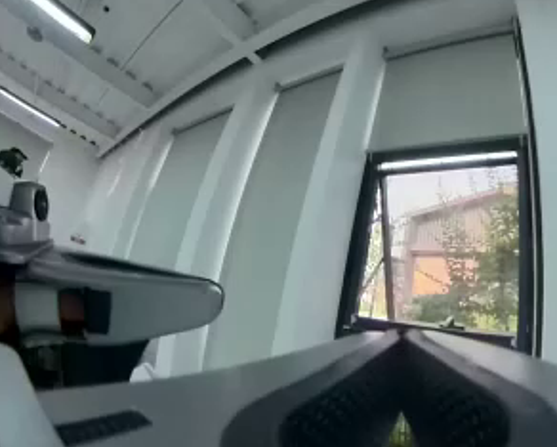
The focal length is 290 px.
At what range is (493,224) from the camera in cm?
89.3

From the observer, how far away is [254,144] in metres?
1.974

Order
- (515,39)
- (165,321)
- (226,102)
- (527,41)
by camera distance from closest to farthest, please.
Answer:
(165,321), (527,41), (515,39), (226,102)

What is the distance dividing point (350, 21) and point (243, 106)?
0.896 metres

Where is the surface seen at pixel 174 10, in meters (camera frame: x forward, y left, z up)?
(2.078, 0.959, 1.595)

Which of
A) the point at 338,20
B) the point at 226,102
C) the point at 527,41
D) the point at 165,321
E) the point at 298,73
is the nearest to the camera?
the point at 165,321

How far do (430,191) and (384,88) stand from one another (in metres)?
0.626

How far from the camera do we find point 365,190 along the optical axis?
4.178 feet

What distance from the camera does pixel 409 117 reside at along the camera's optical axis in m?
1.166

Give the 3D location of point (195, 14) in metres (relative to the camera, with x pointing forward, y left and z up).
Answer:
(2.039, 0.765, 1.538)

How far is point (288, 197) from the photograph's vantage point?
5.131 feet

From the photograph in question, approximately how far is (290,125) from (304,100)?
7.63 inches

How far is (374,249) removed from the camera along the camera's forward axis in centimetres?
122.5

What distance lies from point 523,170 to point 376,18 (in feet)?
3.791

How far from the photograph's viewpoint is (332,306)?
114.6 cm

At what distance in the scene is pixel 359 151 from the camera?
1263mm

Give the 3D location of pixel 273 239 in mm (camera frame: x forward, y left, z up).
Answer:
(1543, 25, -82)

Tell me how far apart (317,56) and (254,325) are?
157.9 centimetres

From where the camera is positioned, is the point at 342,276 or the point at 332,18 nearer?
the point at 342,276

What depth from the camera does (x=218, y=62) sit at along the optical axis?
2.250 meters

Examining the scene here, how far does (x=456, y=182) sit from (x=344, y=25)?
117.7 cm

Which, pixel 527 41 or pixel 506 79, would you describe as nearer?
pixel 527 41

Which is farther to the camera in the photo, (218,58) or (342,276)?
(218,58)
